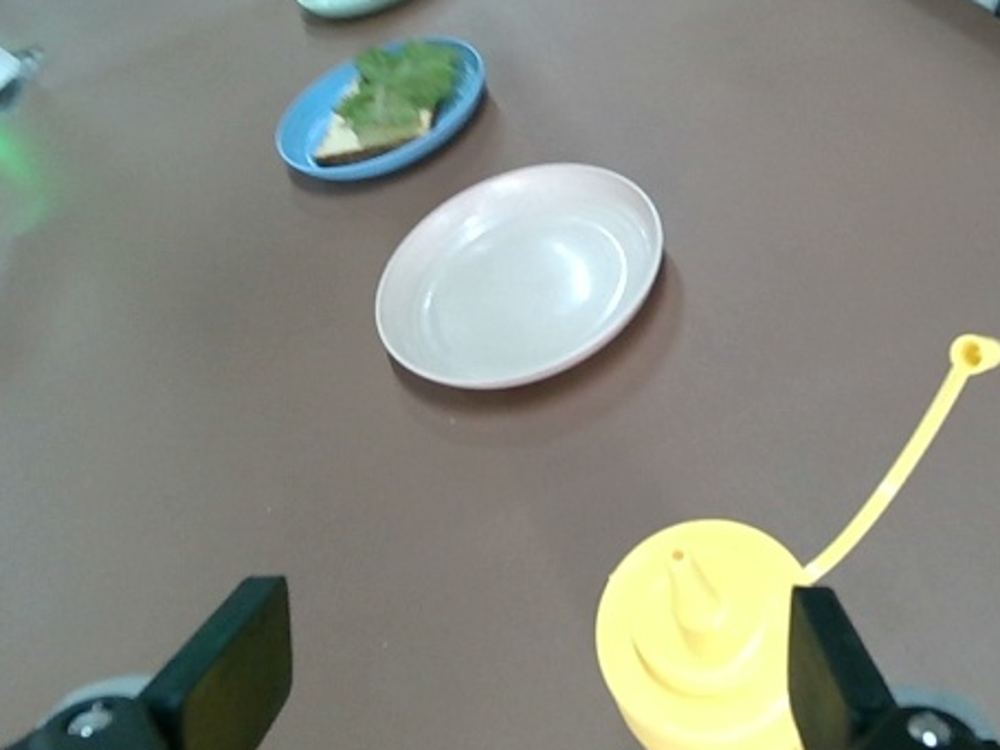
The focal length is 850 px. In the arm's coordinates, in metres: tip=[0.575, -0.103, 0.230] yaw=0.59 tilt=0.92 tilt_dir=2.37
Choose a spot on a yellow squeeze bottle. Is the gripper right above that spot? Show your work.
Yellow squeeze bottle: pixel (693, 610)
Where the gripper would land: (637, 725)
Offset right in the image ~ 0.019 m
Offset up in the image ~ 0.020 m
Image right, in the arm's axes = (cos(yaw), sin(yaw)) = (cos(0.59), sin(0.59)) = (0.831, 0.556)
Image up, in the arm's axes = (-sin(yaw), cos(yaw)) = (-0.556, 0.831)
Move = offset right * image right + offset up * image up = 0.019 * (0.831, 0.556) + 0.020 * (-0.556, 0.831) = (0.005, 0.027) m
Target = tip + move = (0.575, -0.103) + (0.005, 0.027) = (0.580, -0.076) m
Distance to move = sqrt(0.005**2 + 0.027**2) = 0.027 m
Lined up (within 0.02 m)? 0.027 >= 0.02, so no
